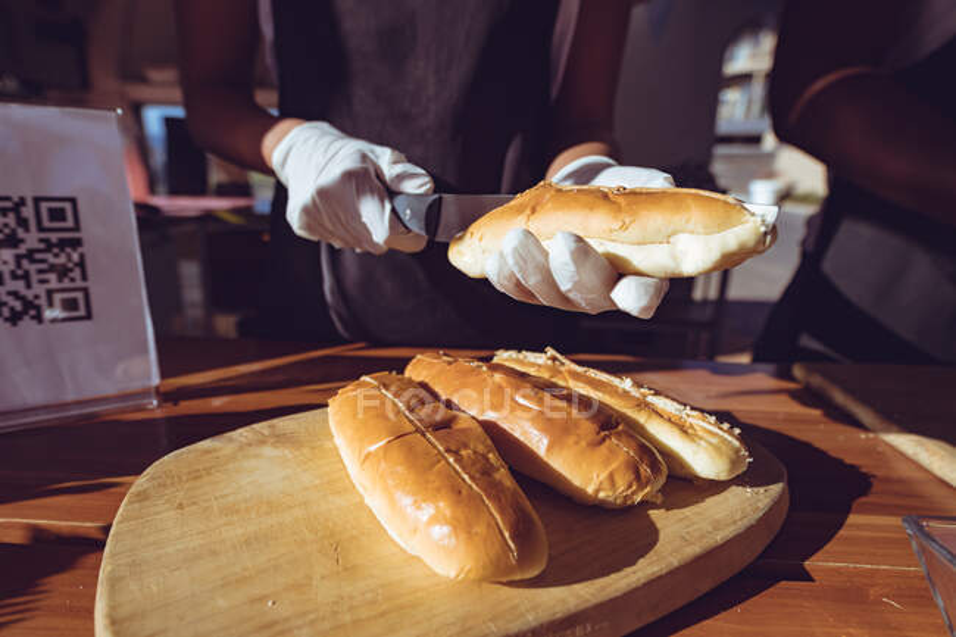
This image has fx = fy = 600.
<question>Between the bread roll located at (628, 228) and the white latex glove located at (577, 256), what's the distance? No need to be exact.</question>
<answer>Looks like 33 millimeters.</answer>
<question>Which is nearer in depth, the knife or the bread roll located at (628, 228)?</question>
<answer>I'd say the bread roll.</answer>
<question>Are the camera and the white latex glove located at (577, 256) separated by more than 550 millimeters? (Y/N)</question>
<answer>N</answer>
